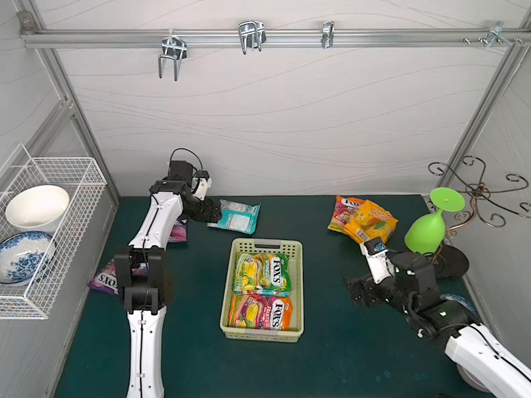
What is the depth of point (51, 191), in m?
0.716
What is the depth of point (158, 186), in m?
0.789
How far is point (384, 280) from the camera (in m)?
0.711
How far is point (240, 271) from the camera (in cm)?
99.2
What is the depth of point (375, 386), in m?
0.835
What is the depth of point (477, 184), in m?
0.819
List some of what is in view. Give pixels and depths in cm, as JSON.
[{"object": "lemon blackcurrant Fox's candy bag", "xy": [268, 312], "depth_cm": 92.5}, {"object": "metal glass holder stand", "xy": [481, 193], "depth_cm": 81.7}, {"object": "metal hook right end", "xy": [494, 35], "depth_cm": 79.2}, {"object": "orange fruits candy bag", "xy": [345, 207], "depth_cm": 119.6}, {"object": "metal double hook", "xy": [174, 47], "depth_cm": 80.5}, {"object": "small metal hook", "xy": [327, 40], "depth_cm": 80.2}]
